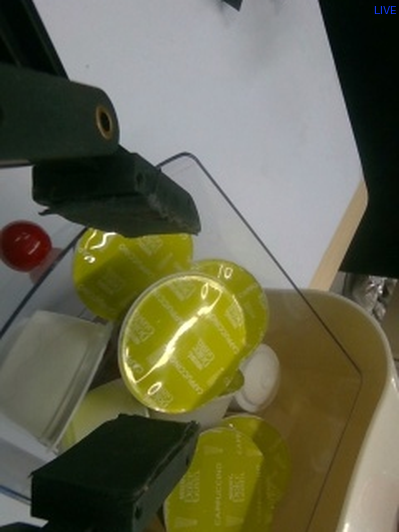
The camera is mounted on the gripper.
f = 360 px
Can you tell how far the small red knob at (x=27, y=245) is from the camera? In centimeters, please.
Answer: 11.9
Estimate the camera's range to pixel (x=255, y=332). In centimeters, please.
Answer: 15.9
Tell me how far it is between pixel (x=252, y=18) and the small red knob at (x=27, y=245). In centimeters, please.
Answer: 37.9
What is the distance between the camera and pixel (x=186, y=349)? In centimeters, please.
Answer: 13.2
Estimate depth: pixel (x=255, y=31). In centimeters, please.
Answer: 39.2
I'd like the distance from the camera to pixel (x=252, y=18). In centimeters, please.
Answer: 38.7
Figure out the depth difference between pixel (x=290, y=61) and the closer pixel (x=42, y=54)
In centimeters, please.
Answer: 37.5
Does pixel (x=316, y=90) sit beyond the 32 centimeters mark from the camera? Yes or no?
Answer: Yes
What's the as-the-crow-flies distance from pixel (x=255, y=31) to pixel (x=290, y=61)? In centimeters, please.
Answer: 6.8
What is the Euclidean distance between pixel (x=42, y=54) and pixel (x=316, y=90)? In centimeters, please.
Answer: 49.8
